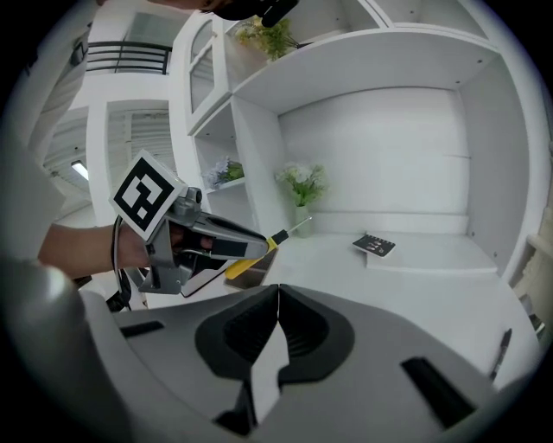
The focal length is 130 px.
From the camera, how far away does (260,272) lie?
0.799 feet

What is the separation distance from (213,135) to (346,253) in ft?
2.243

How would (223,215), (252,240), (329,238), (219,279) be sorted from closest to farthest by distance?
(252,240), (219,279), (329,238), (223,215)

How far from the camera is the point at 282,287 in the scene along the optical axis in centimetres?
9.9

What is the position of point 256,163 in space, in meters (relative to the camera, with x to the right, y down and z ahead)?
(-0.069, -0.174, 0.369)

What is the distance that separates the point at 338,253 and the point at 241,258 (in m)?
0.313

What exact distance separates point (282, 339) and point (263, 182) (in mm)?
393

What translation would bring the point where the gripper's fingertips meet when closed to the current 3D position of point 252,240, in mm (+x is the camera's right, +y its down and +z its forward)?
(-26, -29, 54)

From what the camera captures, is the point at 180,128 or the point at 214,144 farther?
the point at 180,128

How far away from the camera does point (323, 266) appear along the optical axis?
332 mm

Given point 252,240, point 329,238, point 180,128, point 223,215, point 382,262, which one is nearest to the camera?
point 252,240

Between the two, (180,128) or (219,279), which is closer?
(219,279)

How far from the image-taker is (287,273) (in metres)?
0.333

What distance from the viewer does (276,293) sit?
0.096 metres

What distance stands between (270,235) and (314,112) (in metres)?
0.481

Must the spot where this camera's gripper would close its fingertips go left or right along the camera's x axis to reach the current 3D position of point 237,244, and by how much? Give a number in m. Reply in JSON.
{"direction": "left", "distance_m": 0.042}

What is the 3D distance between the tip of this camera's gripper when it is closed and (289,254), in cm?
31.8

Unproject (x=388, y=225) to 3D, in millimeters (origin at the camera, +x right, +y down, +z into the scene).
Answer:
(381, 11, 378)

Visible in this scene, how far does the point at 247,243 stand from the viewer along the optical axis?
156mm

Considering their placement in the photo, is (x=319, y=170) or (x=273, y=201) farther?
(x=273, y=201)

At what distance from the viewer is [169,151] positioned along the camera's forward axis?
2669 mm

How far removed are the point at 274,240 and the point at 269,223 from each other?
0.234 m

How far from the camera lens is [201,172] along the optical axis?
47.0 centimetres

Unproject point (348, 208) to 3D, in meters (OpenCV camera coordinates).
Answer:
(0.261, -0.050, 0.457)

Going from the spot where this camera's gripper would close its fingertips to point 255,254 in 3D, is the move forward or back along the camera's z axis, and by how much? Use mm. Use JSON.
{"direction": "forward", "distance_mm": 61}

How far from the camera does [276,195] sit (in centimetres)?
45.4

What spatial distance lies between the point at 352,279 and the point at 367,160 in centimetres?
37.8
